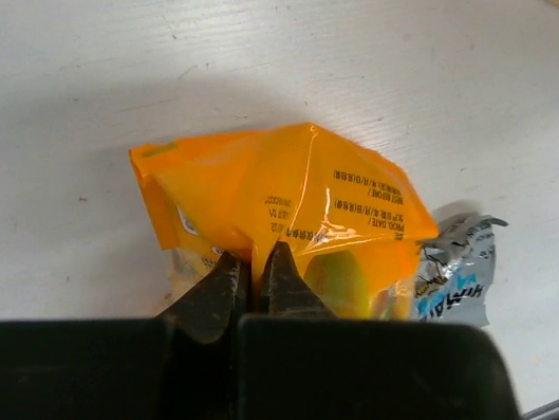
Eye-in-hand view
Q1. How far off is point [382, 22] from whoever took this picture in mm? Return JSON.
A1. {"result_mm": 207}

Q2. Give me the range from the camera to point [1, 128]. Answer in mm. Return JSON.
A2. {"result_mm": 179}

Q3. Which is farther from the spot the photo was taken from, point [75, 267] or point [428, 385]? Return JSON.
A3. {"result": "point [75, 267]"}

Q4. Give me the range from the camera to point [458, 73]. Answer in mm. Return JSON.
A4. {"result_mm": 227}

Q5. How far does the camera sit from point [276, 359] in mm? Return JSON.
A5. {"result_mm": 34}

Q6. Give me the range from the camera to point [104, 39]. Answer in mm. Return JSON.
A6. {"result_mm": 178}

